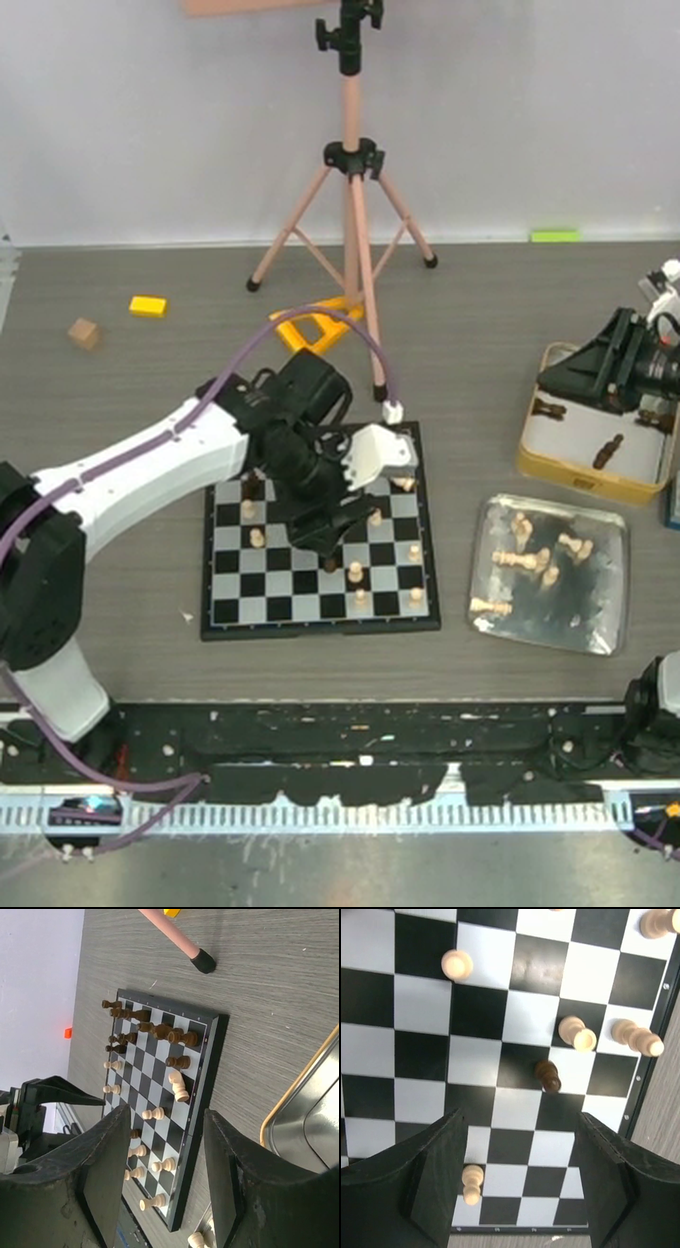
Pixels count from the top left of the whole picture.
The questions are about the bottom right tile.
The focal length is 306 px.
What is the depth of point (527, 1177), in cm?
23.8
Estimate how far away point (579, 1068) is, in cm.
20.7
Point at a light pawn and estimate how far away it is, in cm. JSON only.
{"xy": [471, 1183], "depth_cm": 21.7}
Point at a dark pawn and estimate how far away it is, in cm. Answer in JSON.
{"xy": [548, 1076], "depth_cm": 18.6}
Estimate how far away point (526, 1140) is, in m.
0.22
